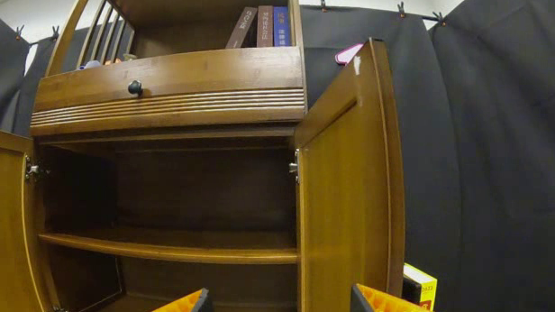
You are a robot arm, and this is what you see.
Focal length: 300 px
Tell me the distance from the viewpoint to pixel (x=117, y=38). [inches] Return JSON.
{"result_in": 33.5}

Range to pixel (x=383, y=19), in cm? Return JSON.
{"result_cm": 120.5}

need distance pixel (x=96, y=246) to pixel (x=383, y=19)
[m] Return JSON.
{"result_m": 1.496}

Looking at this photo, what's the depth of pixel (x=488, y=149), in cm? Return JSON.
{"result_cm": 89.9}

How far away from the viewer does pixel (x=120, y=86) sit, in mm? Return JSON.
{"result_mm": 477}

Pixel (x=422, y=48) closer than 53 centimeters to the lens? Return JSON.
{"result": false}

